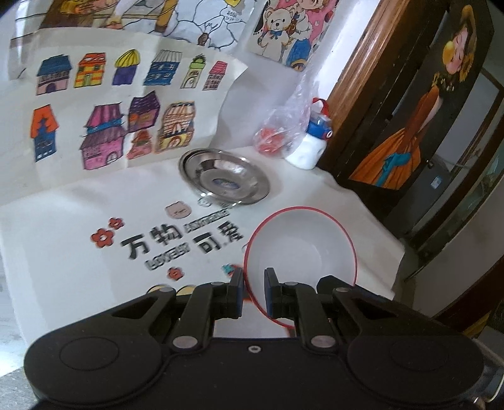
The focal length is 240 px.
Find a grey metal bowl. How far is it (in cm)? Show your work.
Pixel: (224, 178)
Edges: (178, 163), (268, 193)
Size in the image = √((268 − 178)² + (193 − 163)²) = 95 px
Real size ≈ 16.3 cm
Distance from the camera = focal length × real size ÷ size in the image = 240 × 16.3 ÷ 95 = 41.2 cm
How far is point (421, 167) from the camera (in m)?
1.205
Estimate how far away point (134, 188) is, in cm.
33.3
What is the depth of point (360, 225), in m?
0.534
